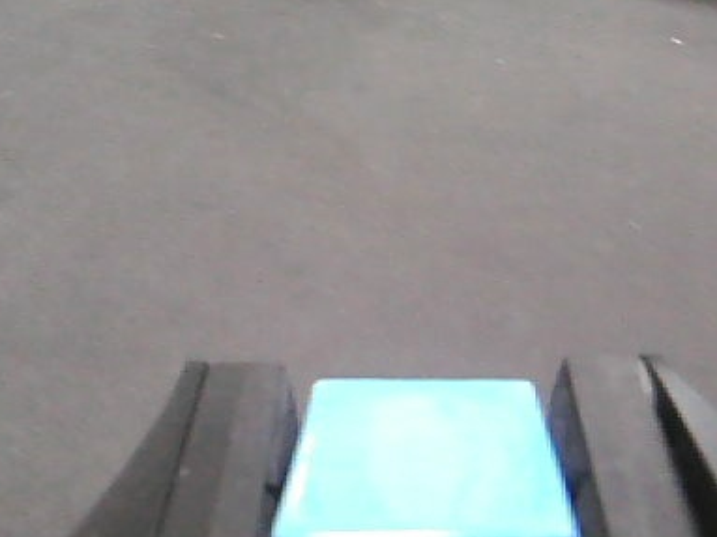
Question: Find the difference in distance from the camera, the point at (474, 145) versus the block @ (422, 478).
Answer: 61.9 cm.

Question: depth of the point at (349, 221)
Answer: 65.1 cm.

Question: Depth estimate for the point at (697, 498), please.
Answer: 9.0 cm.

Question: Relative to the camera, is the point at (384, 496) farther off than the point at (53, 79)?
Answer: No.

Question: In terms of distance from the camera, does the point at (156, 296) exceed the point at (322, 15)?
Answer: No.

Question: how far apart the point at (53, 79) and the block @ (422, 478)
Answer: 73.8 cm.

